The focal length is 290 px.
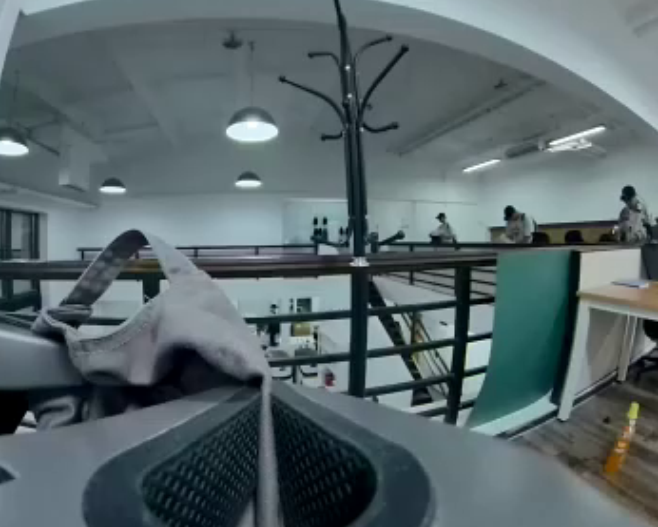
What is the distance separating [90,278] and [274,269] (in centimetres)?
88.2

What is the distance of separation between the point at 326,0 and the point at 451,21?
655 mm

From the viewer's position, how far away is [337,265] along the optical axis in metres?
1.098

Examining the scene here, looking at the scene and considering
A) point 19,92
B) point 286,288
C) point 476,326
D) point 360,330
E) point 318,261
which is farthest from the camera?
point 286,288

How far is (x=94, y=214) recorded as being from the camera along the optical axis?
175.93 inches

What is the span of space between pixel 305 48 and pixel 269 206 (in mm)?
3398

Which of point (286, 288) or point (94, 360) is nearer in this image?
point (94, 360)

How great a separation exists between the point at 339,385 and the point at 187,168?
16.085 ft

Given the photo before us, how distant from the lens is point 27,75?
1729 mm

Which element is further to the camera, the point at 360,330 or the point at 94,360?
the point at 360,330

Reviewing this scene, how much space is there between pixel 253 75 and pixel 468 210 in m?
5.300

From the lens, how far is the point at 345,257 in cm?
112.8

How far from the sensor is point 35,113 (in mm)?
2341

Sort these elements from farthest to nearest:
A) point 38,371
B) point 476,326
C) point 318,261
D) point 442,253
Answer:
point 476,326, point 442,253, point 318,261, point 38,371

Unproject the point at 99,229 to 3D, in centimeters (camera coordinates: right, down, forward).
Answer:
(-454.4, -63.4, 456.7)

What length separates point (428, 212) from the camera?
20.730 ft

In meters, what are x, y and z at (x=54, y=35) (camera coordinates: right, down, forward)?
(-1.320, -1.155, 0.759)

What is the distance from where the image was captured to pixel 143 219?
483.8 cm

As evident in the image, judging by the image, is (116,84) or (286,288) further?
(286,288)

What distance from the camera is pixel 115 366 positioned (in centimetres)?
11.3

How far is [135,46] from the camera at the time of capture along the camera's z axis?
2.015m

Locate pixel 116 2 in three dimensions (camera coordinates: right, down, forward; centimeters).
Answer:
(-87.6, -116.0, 74.6)

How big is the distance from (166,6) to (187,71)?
7.301 ft
